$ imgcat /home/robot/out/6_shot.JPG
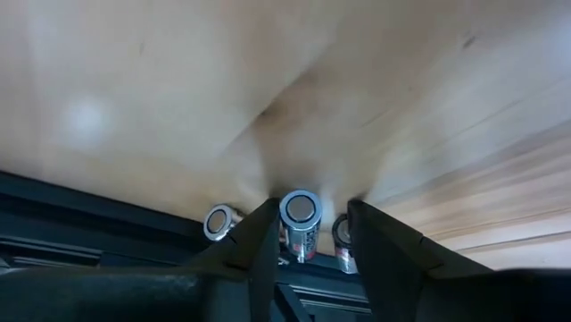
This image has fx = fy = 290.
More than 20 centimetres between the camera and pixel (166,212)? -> no
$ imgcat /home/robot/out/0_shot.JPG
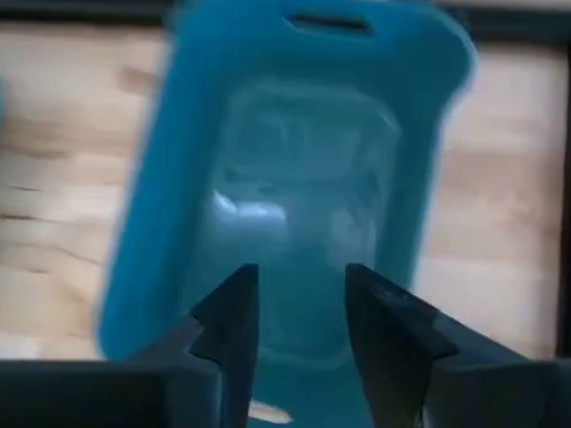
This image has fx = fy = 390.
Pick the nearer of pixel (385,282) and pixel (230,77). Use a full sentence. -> Depth-wise, of pixel (385,282) and pixel (230,77), the nearer is pixel (385,282).
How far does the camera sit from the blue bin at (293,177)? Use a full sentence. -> The blue bin at (293,177) appears at a camera distance of 25.2 centimetres.
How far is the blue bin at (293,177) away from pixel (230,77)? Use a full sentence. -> The actual distance between the blue bin at (293,177) and pixel (230,77) is close to 7.5 centimetres.
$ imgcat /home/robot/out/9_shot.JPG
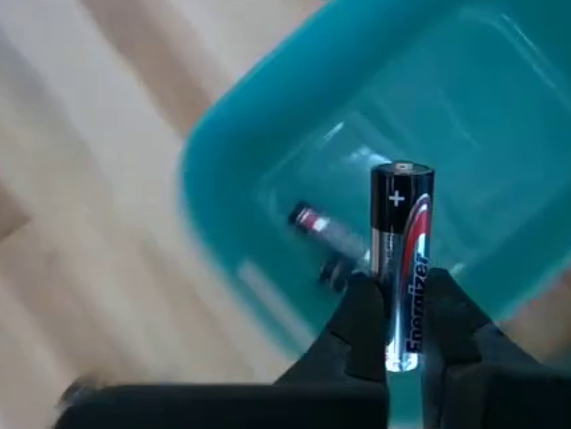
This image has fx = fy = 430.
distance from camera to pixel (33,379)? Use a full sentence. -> The depth of pixel (33,379) is 25.2 centimetres.
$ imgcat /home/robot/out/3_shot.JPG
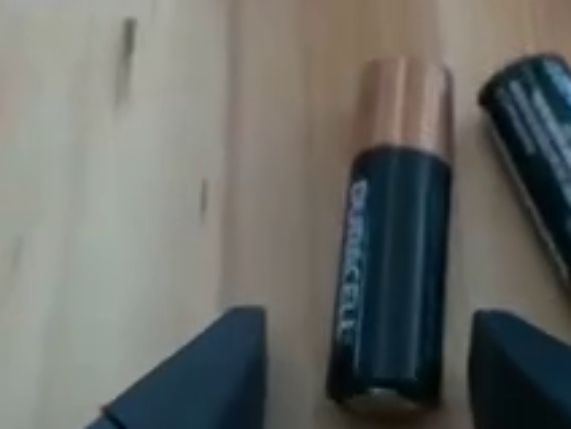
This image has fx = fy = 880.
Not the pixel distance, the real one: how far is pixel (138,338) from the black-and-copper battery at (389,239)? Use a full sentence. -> In the real scene, pixel (138,338) and the black-and-copper battery at (389,239) are separated by 3.5 centimetres, point to point.
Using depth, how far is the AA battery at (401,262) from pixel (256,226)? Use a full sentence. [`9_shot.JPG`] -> The distance of the AA battery at (401,262) from pixel (256,226) is about 13.1 centimetres.
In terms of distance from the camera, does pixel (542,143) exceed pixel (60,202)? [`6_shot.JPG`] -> no
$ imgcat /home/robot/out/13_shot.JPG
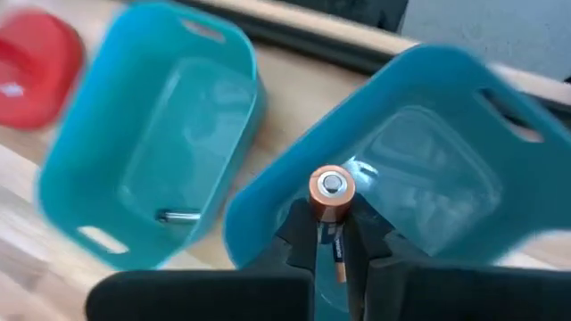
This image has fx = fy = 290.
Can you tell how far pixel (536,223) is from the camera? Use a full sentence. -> Pixel (536,223) lies at roughly 20.5 centimetres from the camera.
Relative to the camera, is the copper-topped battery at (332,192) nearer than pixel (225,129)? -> yes
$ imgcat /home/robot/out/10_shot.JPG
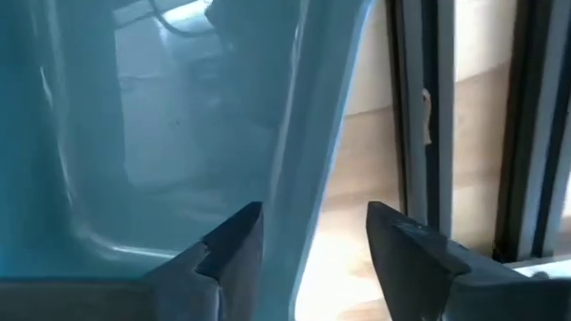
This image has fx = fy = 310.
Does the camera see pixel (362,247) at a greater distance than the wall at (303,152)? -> yes
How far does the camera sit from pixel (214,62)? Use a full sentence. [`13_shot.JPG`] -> From the lens, pixel (214,62) is about 29.2 centimetres away.
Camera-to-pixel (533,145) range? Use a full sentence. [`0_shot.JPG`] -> The camera is separated from pixel (533,145) by 24.8 centimetres.
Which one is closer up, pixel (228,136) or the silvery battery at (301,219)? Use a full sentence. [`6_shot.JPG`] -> Checking pixel (228,136) against the silvery battery at (301,219), the one with less depth is pixel (228,136).
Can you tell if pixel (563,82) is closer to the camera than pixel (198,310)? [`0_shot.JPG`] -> no
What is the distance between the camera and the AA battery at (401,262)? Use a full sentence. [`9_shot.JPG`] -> Relative to the camera, the AA battery at (401,262) sits at a depth of 9.3 centimetres.
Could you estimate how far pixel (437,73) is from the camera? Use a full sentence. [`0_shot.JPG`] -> Relative to the camera, pixel (437,73) sits at a depth of 20.3 centimetres.
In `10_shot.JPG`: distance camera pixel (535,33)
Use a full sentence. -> Judging by eye, pixel (535,33) is 13.1 centimetres from the camera.
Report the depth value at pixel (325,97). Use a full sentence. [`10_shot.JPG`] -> Along the camera's viewing axis, pixel (325,97) is 14.5 centimetres out.
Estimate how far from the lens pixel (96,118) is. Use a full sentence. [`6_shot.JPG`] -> Pixel (96,118) sits 7.0 centimetres from the camera.
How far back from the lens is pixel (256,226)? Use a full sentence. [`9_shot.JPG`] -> The scene depth at pixel (256,226) is 21.8 centimetres.
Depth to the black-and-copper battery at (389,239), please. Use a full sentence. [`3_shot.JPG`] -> The range from the camera to the black-and-copper battery at (389,239) is 10.7 centimetres.
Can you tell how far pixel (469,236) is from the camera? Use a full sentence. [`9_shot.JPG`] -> Pixel (469,236) lies at roughly 22.3 centimetres from the camera.
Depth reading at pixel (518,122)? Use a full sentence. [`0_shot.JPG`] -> Measured from the camera, pixel (518,122) is 25.1 centimetres away.
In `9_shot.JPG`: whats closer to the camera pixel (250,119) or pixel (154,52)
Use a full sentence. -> Between pixel (250,119) and pixel (154,52), the one closer to the camera is pixel (250,119).
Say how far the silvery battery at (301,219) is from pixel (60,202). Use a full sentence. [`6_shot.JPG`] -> As the crow flies, the silvery battery at (301,219) to pixel (60,202) is 9.4 centimetres.
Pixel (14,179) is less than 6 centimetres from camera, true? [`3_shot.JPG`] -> no
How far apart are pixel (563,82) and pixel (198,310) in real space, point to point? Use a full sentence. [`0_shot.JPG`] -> Going straight from pixel (563,82) to pixel (198,310) covers 27.8 centimetres.
